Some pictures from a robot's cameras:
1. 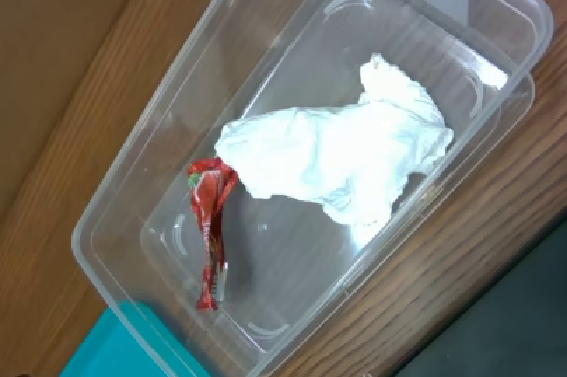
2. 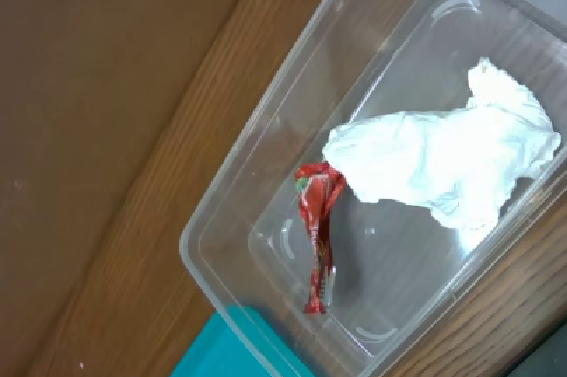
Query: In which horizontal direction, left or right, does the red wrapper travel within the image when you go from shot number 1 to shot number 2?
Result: right
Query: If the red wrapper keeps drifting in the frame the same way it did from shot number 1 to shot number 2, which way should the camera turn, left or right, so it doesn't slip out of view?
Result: right
